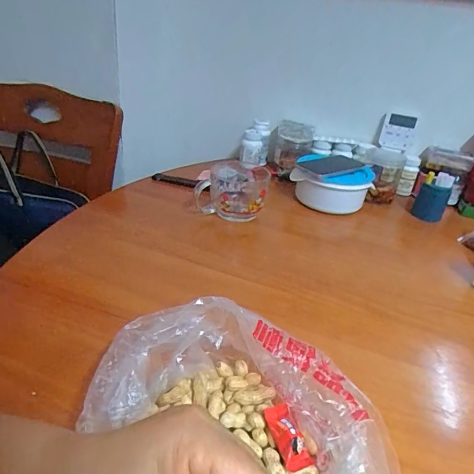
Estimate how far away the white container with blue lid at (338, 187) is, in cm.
79.0
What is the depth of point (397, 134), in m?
0.846
